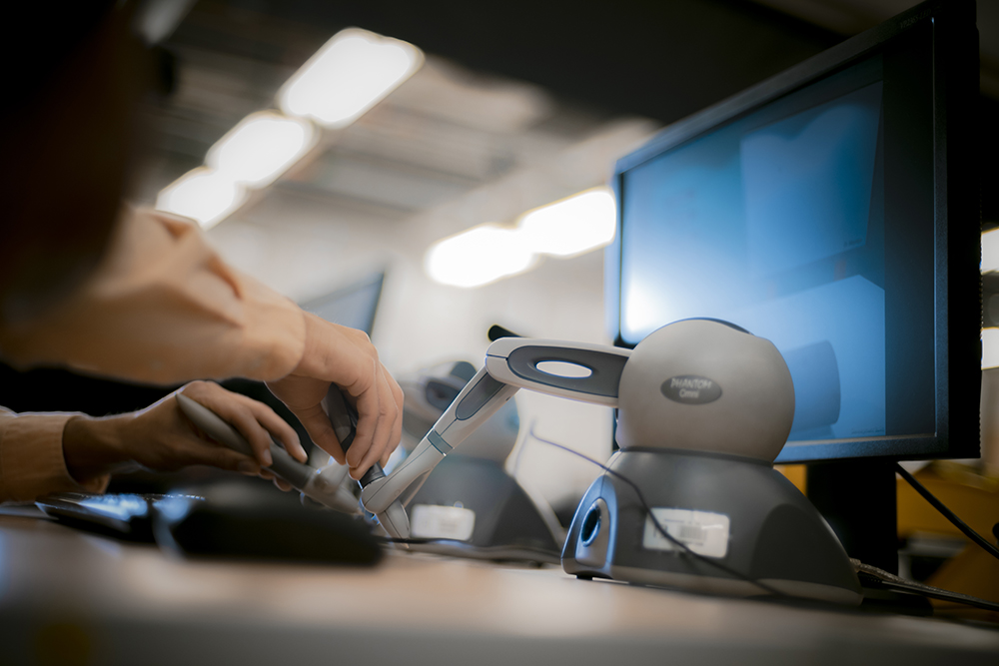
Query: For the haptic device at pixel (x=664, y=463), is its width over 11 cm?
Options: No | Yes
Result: Yes
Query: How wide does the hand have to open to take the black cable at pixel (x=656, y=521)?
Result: 0.5 cm
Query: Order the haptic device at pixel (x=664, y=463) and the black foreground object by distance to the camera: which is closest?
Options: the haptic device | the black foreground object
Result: the black foreground object
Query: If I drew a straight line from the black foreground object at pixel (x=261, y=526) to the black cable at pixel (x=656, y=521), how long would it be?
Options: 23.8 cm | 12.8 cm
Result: 23.8 cm
